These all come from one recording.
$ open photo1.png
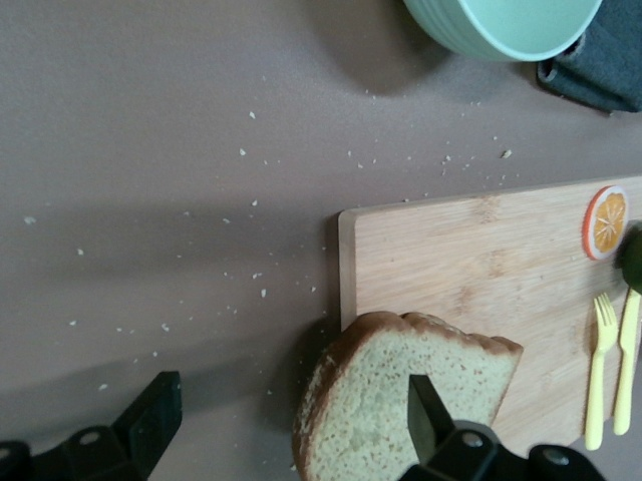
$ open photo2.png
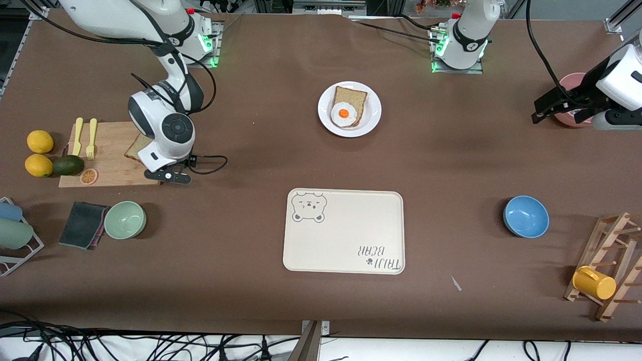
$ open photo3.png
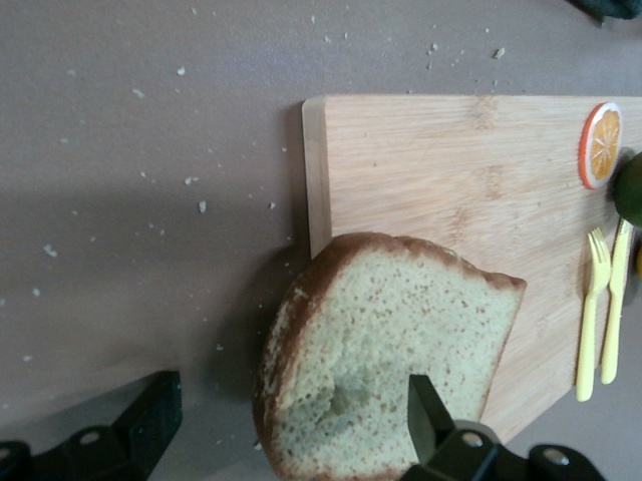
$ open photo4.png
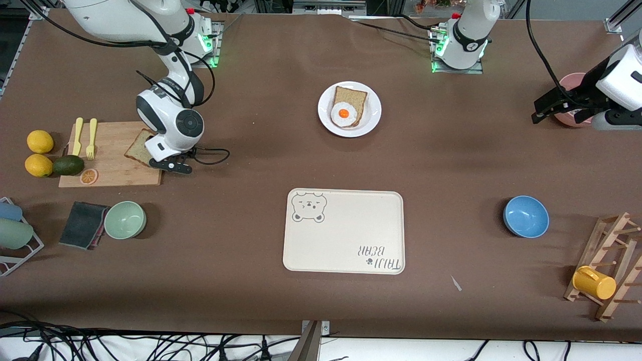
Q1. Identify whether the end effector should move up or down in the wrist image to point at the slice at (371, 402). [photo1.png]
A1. down

